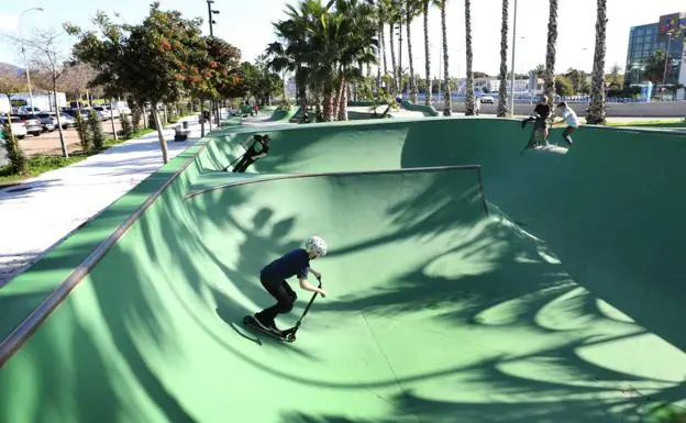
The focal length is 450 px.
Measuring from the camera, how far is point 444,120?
14.4 m

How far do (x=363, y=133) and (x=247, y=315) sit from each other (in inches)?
382

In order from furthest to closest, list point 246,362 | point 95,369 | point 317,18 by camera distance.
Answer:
point 317,18, point 246,362, point 95,369

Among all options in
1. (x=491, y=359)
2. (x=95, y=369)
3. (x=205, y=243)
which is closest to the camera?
(x=95, y=369)

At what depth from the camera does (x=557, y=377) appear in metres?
5.11

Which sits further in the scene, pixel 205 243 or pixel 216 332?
pixel 205 243

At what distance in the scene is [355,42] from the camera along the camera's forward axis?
21.0m

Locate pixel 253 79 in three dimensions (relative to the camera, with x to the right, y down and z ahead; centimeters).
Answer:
(-1098, -1616, 5484)

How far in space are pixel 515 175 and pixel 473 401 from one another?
8.87 meters

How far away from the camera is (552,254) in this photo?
8.46 meters

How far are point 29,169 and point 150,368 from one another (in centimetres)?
1890

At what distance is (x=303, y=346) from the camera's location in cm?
554

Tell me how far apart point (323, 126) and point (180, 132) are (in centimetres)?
1742

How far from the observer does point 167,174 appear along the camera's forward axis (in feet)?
21.7

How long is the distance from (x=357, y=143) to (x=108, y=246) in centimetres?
1142

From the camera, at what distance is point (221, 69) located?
24.7 metres

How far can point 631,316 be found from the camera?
6.27m

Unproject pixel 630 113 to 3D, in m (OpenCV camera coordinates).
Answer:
(22.83, -7.77, 35.56)

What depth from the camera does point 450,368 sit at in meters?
5.36

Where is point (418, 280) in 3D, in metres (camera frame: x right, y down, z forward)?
(1.28, 1.18, 7.63)

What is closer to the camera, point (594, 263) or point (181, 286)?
point (181, 286)

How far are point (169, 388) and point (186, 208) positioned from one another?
365 cm

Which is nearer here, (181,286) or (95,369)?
(95,369)
